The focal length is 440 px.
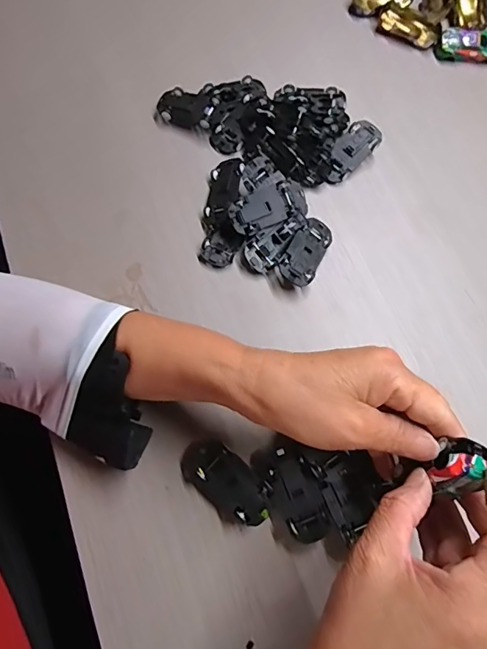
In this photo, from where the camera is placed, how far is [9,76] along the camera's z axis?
3.503 ft

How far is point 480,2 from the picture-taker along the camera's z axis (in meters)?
0.471

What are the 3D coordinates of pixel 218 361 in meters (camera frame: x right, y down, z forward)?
(-0.014, 0.021, 0.251)

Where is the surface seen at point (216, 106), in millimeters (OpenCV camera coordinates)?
(-25, -201, 413)

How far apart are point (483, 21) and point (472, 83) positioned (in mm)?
69

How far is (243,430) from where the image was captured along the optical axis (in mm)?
331

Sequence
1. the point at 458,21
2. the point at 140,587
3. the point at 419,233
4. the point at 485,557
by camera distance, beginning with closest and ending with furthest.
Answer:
1. the point at 485,557
2. the point at 140,587
3. the point at 419,233
4. the point at 458,21

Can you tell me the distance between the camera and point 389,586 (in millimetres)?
210

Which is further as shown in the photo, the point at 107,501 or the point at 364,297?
the point at 364,297

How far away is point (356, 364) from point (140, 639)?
237 mm

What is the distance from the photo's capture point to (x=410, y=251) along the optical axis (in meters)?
0.393

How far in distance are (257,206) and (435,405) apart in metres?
0.213

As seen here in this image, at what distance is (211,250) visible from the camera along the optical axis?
37.7cm

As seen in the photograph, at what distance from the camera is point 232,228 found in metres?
0.372

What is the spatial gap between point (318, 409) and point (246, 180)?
22.9 cm

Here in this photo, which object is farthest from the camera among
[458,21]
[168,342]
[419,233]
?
[458,21]

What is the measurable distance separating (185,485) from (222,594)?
0.077 metres

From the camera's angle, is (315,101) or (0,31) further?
(0,31)

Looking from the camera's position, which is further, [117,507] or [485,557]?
[117,507]

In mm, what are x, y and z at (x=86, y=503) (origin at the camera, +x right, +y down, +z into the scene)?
(-114, 129, 313)

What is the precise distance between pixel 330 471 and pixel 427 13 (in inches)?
18.60

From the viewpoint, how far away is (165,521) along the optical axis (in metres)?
0.312

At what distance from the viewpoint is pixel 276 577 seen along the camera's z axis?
11.82 inches
